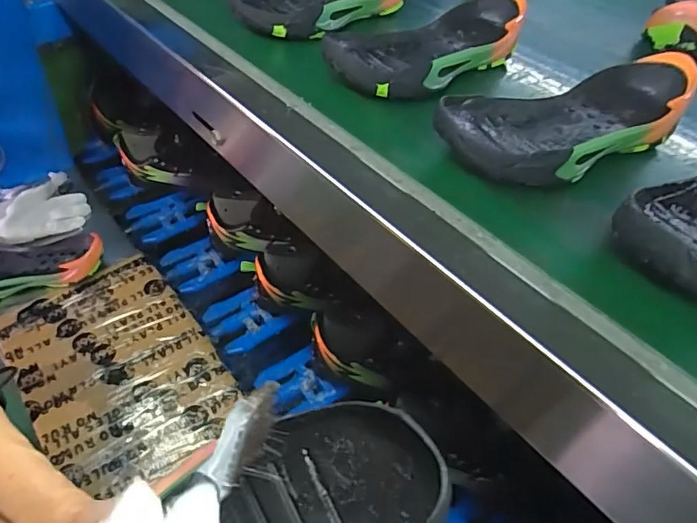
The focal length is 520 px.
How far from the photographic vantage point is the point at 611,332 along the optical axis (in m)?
0.335

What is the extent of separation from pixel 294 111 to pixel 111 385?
1.452ft

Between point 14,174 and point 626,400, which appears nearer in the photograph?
point 626,400

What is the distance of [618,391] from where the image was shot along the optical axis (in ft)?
0.996

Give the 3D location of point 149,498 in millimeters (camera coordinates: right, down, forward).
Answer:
(-70, 82, 175)

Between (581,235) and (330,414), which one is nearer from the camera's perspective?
(330,414)

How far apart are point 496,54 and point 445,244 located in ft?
0.890

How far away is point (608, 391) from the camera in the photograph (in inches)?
11.92

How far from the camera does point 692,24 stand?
0.562 meters

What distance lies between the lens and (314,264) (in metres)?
0.741

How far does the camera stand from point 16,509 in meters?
0.264

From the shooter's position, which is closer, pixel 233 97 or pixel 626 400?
pixel 626 400

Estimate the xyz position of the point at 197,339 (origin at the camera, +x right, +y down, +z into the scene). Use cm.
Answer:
(-21.8, 11.0, 71.9)

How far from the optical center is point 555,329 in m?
0.325

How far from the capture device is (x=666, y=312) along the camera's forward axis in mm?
357

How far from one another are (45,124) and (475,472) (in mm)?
885

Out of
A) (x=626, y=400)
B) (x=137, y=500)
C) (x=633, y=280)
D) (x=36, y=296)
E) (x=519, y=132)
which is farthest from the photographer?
(x=36, y=296)

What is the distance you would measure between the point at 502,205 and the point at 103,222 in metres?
0.704

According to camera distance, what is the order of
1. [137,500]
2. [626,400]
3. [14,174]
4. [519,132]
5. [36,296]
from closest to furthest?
[137,500]
[626,400]
[519,132]
[36,296]
[14,174]

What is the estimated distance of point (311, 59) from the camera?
56.2 cm

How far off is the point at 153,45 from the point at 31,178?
52.7cm

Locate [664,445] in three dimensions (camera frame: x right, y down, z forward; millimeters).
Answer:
(152, 90, 286)

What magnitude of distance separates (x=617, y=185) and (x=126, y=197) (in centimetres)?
81.0
